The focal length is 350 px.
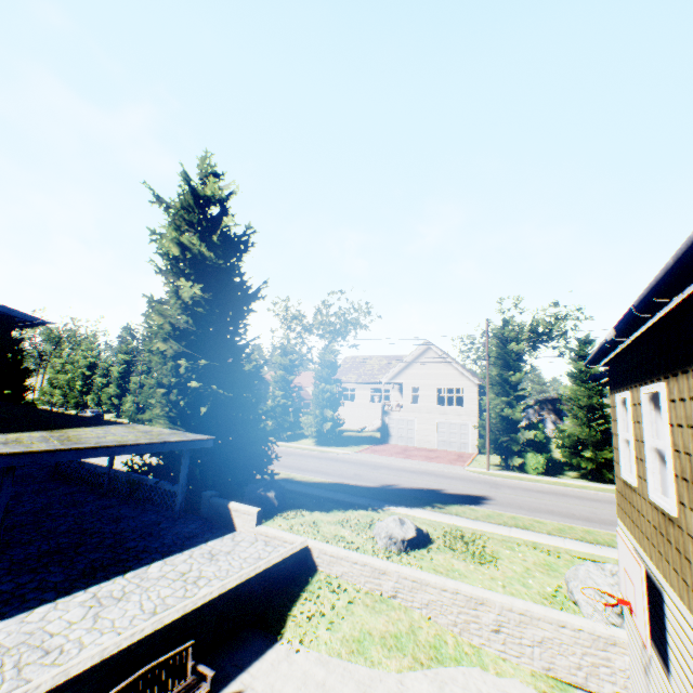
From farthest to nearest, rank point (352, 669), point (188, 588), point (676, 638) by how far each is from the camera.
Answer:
point (188, 588), point (352, 669), point (676, 638)

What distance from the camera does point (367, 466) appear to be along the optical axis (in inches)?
1027

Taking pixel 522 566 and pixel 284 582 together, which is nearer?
pixel 284 582

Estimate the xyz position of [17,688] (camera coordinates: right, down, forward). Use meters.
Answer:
(-5.03, 5.23, 5.31)

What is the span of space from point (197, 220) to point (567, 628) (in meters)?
16.9

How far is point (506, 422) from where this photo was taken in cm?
2795

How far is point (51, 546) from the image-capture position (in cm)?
1010

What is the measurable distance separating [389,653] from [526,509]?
1202 centimetres

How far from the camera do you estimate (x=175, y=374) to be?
47.3 feet

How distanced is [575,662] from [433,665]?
2.92 m

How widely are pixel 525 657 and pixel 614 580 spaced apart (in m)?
3.36

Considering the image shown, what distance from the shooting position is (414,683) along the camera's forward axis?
7.11 metres

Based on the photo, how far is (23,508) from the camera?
13.1m

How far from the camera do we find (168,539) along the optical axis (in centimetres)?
1100

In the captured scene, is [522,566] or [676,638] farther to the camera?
[522,566]

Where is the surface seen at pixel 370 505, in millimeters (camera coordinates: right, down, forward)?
(1106, 7203, 15734)

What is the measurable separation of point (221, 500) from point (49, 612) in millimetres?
5771

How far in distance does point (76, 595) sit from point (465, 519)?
42.6ft

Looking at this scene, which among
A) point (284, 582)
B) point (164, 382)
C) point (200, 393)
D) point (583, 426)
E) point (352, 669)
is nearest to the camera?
point (352, 669)

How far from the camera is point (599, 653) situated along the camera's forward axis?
709 centimetres

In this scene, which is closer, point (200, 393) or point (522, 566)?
point (522, 566)

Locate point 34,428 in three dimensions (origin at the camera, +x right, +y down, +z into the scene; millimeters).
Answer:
(-9255, 2422, 10266)

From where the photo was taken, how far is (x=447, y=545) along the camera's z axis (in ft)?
39.2
